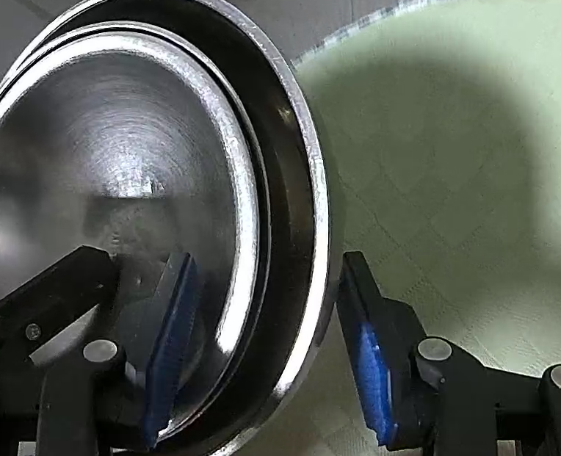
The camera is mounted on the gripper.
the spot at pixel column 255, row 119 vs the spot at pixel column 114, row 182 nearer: The spot at pixel column 255, row 119.
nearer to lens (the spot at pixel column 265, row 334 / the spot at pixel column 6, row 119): The spot at pixel column 265, row 334.
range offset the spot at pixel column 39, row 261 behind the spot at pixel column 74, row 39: 2.9 cm.
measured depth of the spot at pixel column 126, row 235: 14.3 cm.
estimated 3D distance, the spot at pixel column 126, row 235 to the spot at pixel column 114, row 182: 1.8 cm.
